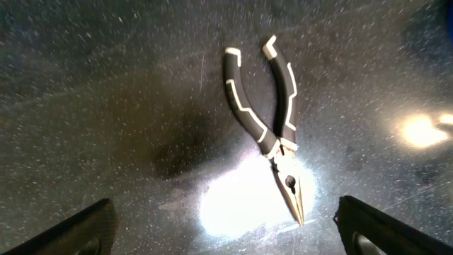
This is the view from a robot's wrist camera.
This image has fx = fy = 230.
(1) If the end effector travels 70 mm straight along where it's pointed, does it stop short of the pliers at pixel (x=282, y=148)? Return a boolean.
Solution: True
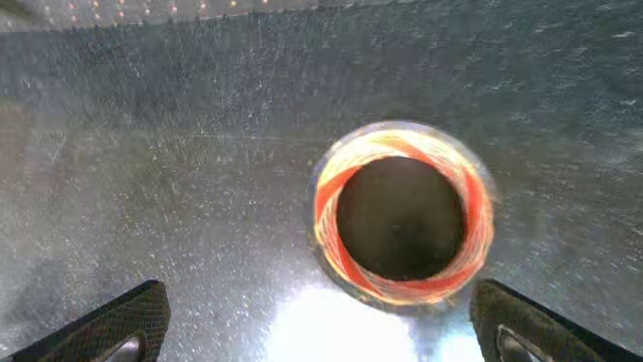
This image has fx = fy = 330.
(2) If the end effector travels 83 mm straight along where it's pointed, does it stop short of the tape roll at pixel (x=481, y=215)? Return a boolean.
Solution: False
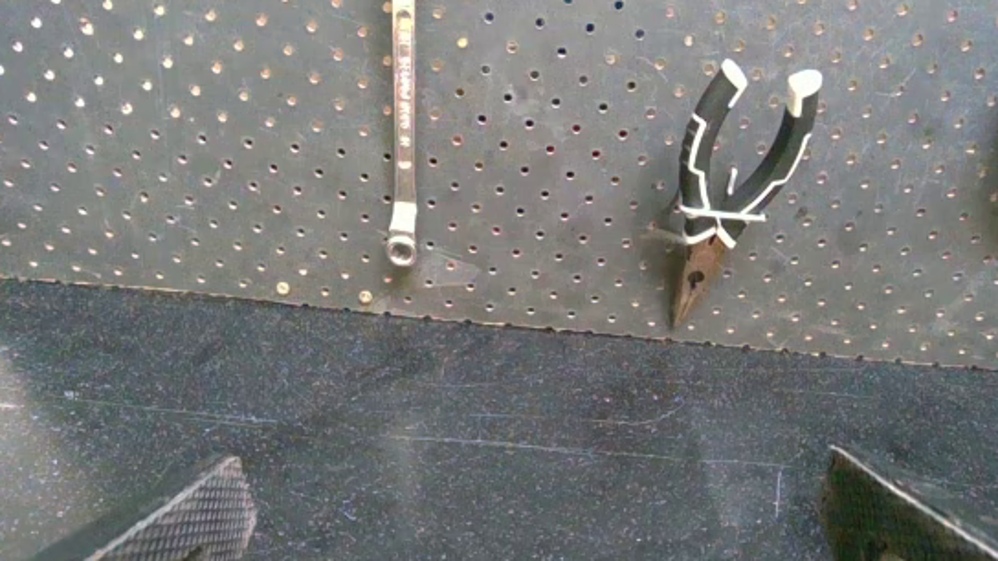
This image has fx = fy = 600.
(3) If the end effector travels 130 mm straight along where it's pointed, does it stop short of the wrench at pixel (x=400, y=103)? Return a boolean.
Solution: True
